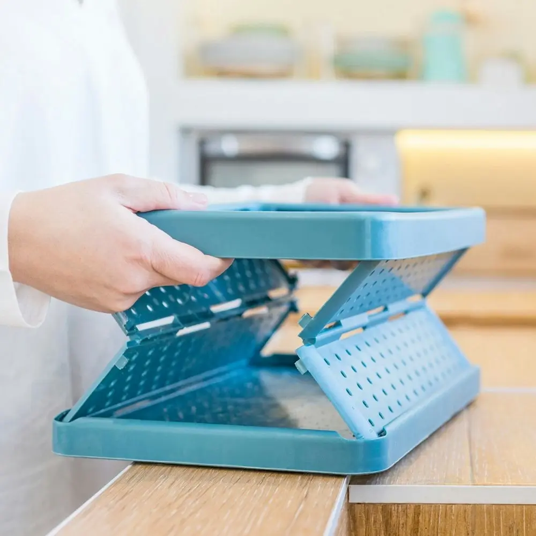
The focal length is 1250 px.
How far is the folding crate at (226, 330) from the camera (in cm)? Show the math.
Edges: (96, 384), (479, 392)
Actual size: about 30.9 cm
Size in the image = sqrt((479 - 96)^2 + (392 - 384)^2) = 383 px
Depth = focal length * actual size / size in the image = 1250 * 30.9 / 383 = 100.8 cm
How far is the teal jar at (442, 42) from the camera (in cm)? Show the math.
Edges: (444, 10), (444, 81)
Actual size: about 18.4 cm
Size in the image = 81 - 10 = 71 px
Depth = focal length * actual size / size in the image = 1250 * 18.4 / 71 = 323.9 cm
